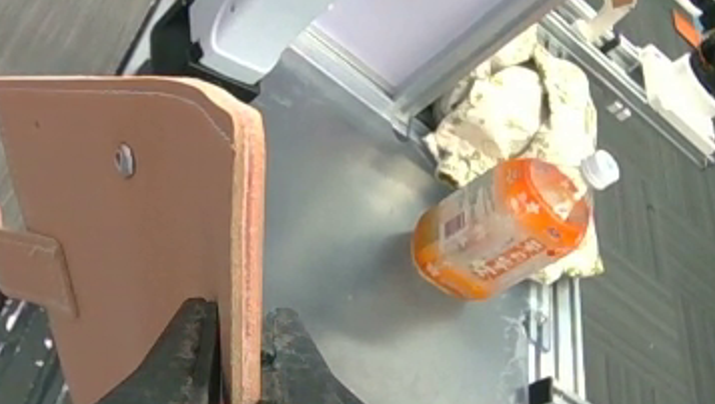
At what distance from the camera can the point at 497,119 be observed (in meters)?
0.968

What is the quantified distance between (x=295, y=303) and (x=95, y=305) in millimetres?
541

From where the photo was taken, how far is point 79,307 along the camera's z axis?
0.658 ft

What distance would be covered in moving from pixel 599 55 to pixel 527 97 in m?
0.473

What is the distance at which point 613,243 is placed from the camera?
308.5cm

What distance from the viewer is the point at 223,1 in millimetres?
564

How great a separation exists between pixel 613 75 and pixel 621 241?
182.6cm

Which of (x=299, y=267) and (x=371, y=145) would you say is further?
(x=371, y=145)

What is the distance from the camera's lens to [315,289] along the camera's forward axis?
2.475 ft

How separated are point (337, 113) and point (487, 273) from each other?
0.227m

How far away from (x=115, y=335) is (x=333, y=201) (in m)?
0.644

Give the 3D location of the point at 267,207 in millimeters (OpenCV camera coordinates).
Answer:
(-82, 5, 767)

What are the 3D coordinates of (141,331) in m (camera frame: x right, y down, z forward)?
(-0.046, 0.027, 0.179)

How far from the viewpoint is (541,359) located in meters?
0.937

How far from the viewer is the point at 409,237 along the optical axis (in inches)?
34.92

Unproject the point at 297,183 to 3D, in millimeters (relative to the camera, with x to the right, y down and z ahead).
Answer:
(-58, -18, 809)

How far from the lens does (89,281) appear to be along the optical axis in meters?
0.192

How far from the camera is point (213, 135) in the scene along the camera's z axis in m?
0.131

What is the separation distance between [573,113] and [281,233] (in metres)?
0.431
